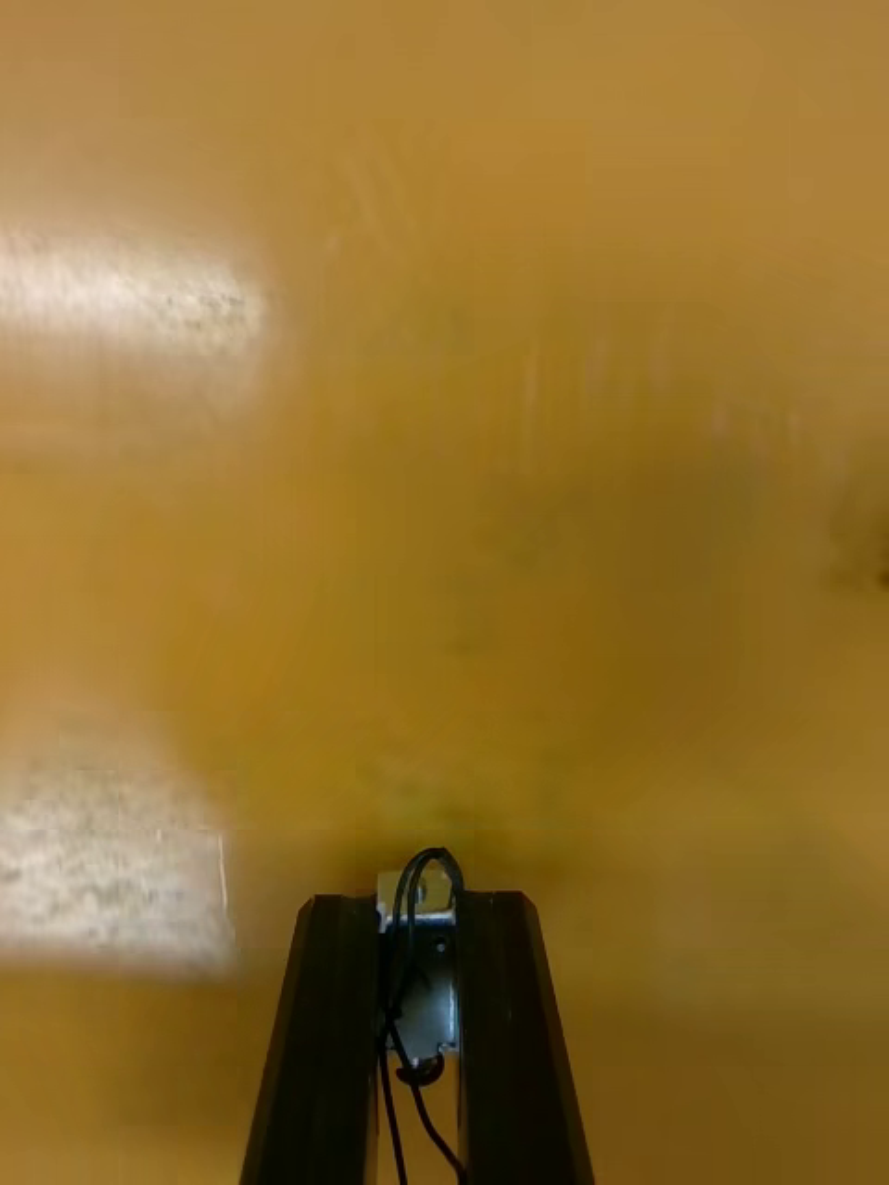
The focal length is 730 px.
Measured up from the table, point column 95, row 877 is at 0.000 metres.
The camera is 0.093 metres above the table.
